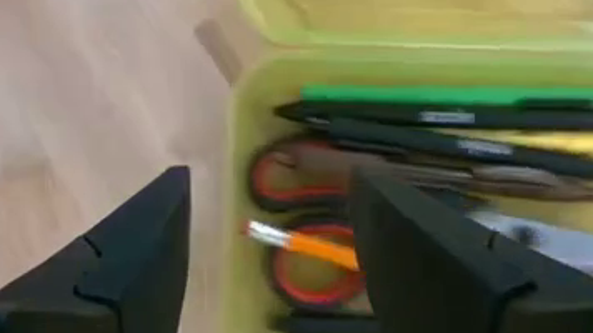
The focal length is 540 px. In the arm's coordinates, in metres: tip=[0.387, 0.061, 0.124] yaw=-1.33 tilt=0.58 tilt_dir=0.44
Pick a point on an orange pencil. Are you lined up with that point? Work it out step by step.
Orange pencil: at (290, 240)
Going straight down, the gripper lands at: (292, 208)
Offset right in the image ~ -0.001 m
Offset up in the image ~ -0.013 m
Image right, in the arm's axes = (cos(yaw), sin(yaw)) = (cos(-1.33), sin(-1.33)) = (0.238, -0.971)
Image up, in the arm's axes = (-sin(yaw), cos(yaw)) = (0.971, 0.238)
Move = offset right * image right + offset up * image up = -0.001 * (0.238, -0.971) + (-0.013) * (0.971, 0.238) = (-0.013, -0.002) m
New position = tip + move = (0.387, 0.061) + (-0.013, -0.002) = (0.374, 0.059) m
Length of the move = sqrt((-0.013)**2 + (-0.002)**2) = 0.013 m
Lined up (within 0.02 m)? 0.013 < 0.02, so yes
